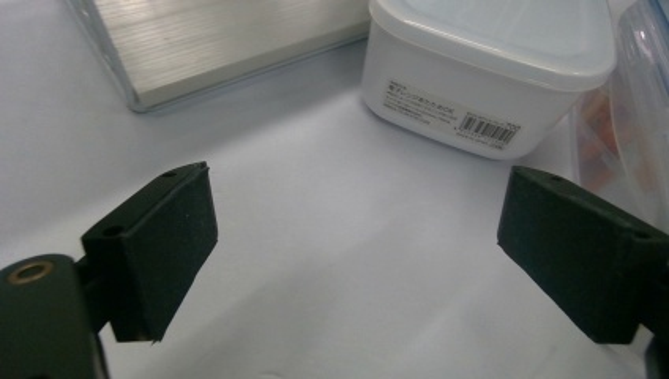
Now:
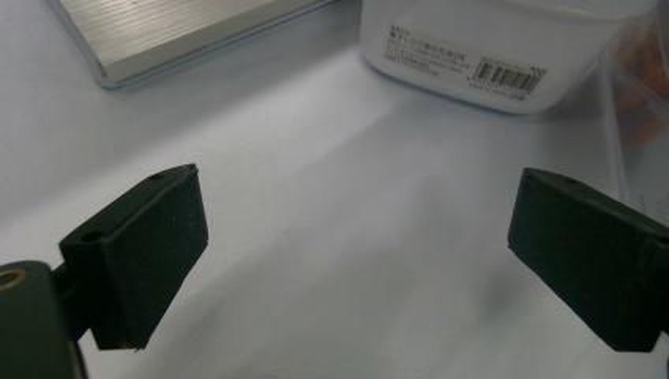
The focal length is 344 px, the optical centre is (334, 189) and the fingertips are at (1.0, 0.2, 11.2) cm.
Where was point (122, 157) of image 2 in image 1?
[147, 175]
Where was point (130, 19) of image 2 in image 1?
[161, 54]
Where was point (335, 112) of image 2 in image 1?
[336, 148]
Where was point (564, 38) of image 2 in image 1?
[533, 102]
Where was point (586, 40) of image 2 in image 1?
[550, 105]
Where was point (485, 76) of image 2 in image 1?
[469, 127]
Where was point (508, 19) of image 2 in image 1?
[489, 84]
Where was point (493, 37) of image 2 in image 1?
[476, 96]
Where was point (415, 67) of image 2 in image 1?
[410, 115]
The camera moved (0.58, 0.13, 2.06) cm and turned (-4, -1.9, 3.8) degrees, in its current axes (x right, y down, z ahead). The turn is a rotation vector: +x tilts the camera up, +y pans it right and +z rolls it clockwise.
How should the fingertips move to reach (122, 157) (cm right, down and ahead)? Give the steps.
Same point in image 1: (147, 175)
Lens distortion: small
Without the rotation = (147, 175) rotated by (4, 1.9, -3.8) degrees = (160, 163)
Parallax in x = 160 − 122 = 38 px
Pixels from centre = 160 − 334 = -174 px
Depth = (focal length × move right − pixels from centre × move ahead) / parallax = (344 × 0.58 − (-174) × 2.06) / 38 = (199.52 − (-358.44)) / 38 = 557.96 / 38 = 14.7 cm
Right of the camera = (x − centre x) × depth / focal length = (122 − 334) × 14.7 / 344 = -9.1 cm
Down from the camera = (y − centre y) × depth / focal length = (157 − 189) × 14.7 / 344 = -1.4 cm
From the fingertips = (right, down, depth) − fingertips = (-9.1, -1.4, 14.7) − (1.0, 0.2, 11.2) = (-10.1, -1.6, 3.5) cm
Is that point where the fingertips would close? no
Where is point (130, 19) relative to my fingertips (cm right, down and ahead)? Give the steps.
Same point in image 1: (161, 54)
Lens distortion: small
Without the rotation = (161, 54) rotated by (4, 1.9, -3.8) degrees = (161, 40)
Parallax in x = 161 − 130 = 31 px
Pixels from centre = 161 − 334 = -173 px
Depth = (focal length × move right − pixels from centre × move ahead) / parallax = (344 × 0.58 − (-173) × 2.06) / 31 = (199.52 − (-356.38)) / 31 = 555.9 / 31 = 17.9 cm
Right of the camera ≈ -10.8 cm
Down from the camera ≈ -9.0 cm
From the fingertips = (right, down, depth) − fingertips = (-10.8, -9.0, 17.9) − (1.0, 0.2, 11.2) = (-11.8, -9.2, 6.7) cm
Is that point where the fingertips would close? no
